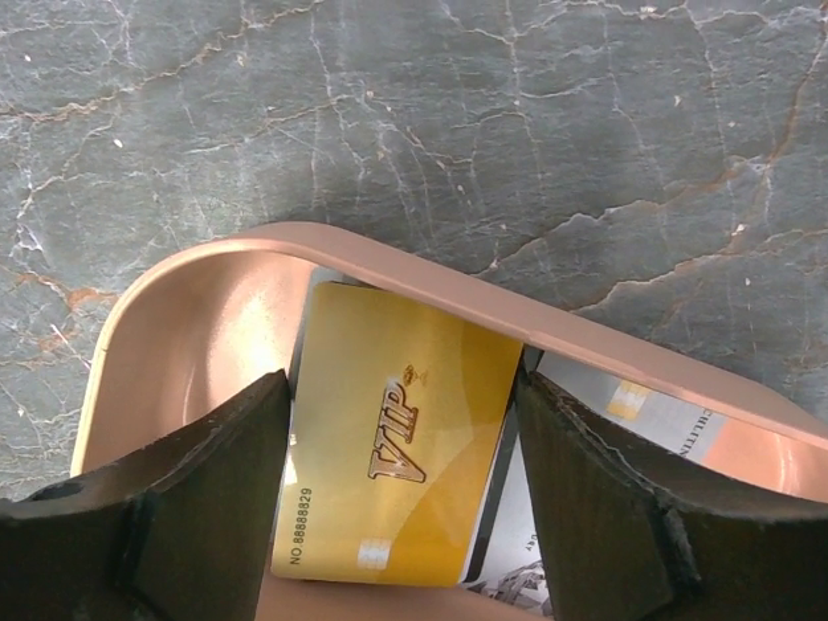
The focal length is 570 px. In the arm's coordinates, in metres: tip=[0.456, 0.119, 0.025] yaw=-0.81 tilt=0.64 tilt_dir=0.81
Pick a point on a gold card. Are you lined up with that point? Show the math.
Gold card: pixel (404, 370)
Spot straight below the gripper: (401, 384)
Offset right in the image ≈ 0.001 m
Offset up in the image ≈ 0.007 m
Image right, in the arm's axes = (cos(yaw), sin(yaw)) = (cos(-0.81), sin(-0.81)) = (0.689, -0.724)
Image up, in the arm's axes = (-sin(yaw), cos(yaw)) = (0.724, 0.689)
Move = offset right × image right + offset up × image up = 0.001 × (0.689, -0.724) + 0.007 × (0.724, 0.689) = (0.006, 0.004) m
Goal = tip + move = (0.456, 0.119) + (0.006, 0.004) = (0.462, 0.123) m
Distance to move = √(0.006² + 0.004²) = 0.007 m
Lined up (within 0.02 m)? 0.007 < 0.02, so yes
